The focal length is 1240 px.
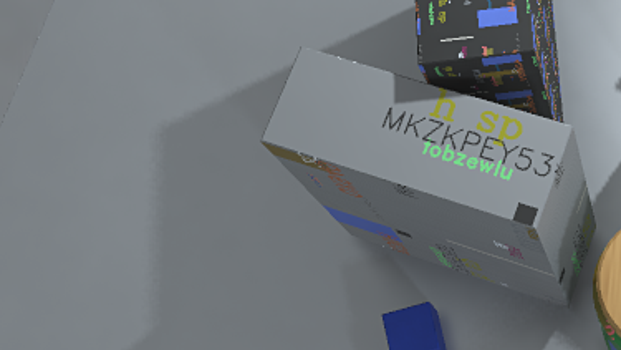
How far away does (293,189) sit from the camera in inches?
34.07

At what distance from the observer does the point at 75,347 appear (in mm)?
875

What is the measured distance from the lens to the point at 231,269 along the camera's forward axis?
2.823 ft

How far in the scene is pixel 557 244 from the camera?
678 millimetres

